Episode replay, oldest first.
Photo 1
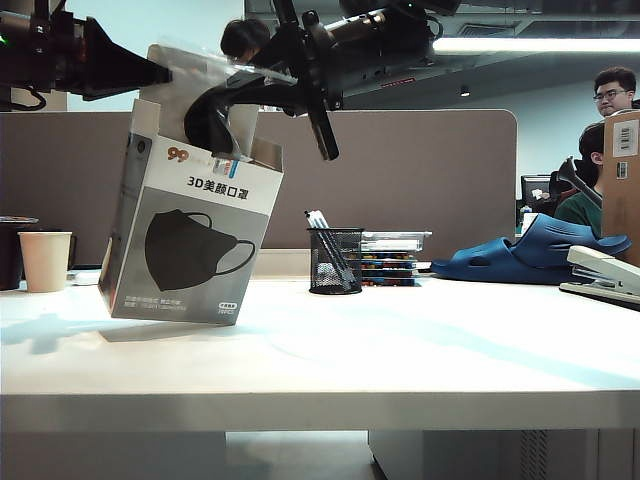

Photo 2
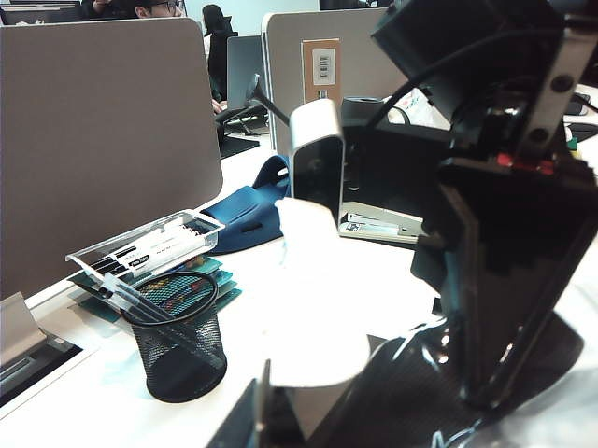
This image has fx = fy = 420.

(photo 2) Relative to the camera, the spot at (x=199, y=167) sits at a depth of 78 centimeters.
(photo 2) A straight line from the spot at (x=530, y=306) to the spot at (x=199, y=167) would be 71 centimeters long.
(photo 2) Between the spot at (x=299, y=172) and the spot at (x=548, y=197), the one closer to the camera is the spot at (x=548, y=197).
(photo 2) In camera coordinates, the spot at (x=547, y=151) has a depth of 16 centimeters.
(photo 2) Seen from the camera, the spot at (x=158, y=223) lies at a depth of 60 centimeters.
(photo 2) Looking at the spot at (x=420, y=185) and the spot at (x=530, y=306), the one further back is the spot at (x=420, y=185).
